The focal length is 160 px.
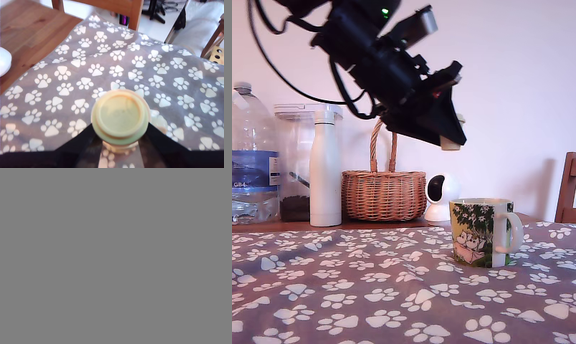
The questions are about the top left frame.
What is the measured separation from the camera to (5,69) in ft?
1.122

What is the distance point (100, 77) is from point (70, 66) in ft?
0.243

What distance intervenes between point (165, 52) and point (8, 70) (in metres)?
0.358

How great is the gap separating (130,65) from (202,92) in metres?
0.156

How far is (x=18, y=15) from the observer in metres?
0.464

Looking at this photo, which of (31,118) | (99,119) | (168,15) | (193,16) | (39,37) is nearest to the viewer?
(99,119)

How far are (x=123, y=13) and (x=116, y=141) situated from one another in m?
0.476

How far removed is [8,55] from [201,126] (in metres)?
0.414

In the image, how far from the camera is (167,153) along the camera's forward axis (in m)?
0.073

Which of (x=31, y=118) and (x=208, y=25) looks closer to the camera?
(x=31, y=118)

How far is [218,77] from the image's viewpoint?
1.115 feet

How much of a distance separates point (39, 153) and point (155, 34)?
0.948m

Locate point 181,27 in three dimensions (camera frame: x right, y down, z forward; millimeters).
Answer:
(532, -432, 1213)

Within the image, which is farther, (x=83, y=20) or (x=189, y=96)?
(x=83, y=20)

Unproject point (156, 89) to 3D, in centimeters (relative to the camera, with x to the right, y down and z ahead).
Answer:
(9.2, 1.1, 32.6)

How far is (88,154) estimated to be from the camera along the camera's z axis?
0.088 meters

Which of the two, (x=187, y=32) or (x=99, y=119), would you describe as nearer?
(x=99, y=119)

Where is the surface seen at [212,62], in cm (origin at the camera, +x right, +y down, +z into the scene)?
(22.8, -4.8, 36.0)

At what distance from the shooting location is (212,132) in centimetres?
27.8

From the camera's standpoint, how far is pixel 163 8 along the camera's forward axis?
1048 mm

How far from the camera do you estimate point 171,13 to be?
1017 millimetres

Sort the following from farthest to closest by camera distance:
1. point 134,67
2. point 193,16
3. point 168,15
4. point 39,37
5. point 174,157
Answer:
1. point 193,16
2. point 168,15
3. point 39,37
4. point 134,67
5. point 174,157

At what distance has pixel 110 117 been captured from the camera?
9.7 cm
